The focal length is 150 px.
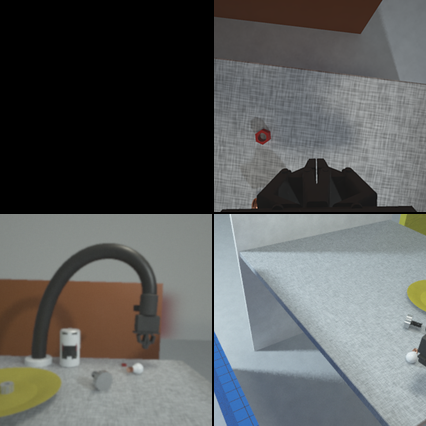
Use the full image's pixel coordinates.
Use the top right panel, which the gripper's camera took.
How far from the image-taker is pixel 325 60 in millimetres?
872

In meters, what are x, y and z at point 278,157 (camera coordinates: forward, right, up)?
(0.189, -0.053, -0.066)

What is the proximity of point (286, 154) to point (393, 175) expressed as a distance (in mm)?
137

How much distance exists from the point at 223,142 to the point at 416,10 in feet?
3.62

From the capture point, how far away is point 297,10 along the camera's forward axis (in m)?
0.69

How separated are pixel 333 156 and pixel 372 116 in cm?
6.9

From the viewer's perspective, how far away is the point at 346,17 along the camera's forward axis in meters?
0.71

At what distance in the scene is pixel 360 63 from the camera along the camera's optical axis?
34.35 inches

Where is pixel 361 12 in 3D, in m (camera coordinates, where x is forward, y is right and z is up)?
(0.653, 0.178, 0.403)

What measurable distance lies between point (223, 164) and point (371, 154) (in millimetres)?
189

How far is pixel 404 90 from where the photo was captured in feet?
0.60

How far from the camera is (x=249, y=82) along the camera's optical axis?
0.18m

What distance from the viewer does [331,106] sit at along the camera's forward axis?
0.605 feet

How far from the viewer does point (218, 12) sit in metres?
0.81

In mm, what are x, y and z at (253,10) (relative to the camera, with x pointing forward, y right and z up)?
(736, -330, 474)

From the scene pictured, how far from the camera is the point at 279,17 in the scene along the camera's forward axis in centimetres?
77.7

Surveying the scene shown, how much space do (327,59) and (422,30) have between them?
1.825ft

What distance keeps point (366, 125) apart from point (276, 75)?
0.417 feet
